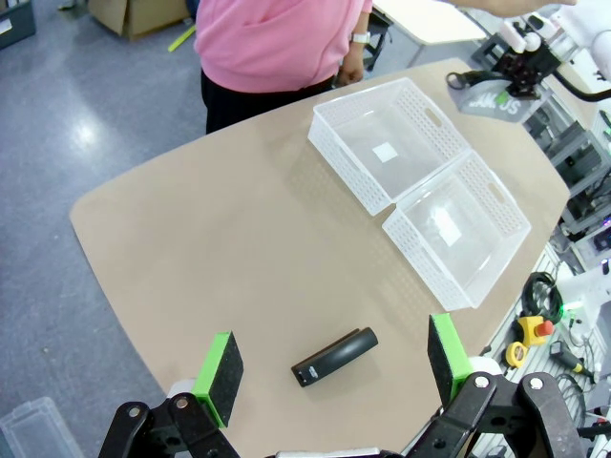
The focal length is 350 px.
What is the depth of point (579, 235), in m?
2.111
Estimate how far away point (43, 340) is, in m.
1.043
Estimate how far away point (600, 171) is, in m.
1.760
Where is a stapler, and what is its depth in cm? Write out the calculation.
Position in the image: (334, 356)
Edge pixels: (329, 345), (342, 367)
Apparent size = sqrt((342 - 329)^2 + (367 - 345)^2) = 26 px
True size: about 3.4 cm
Depth = focal length * true size / apparent size = 350 * 3.4 / 26 = 45.8 cm
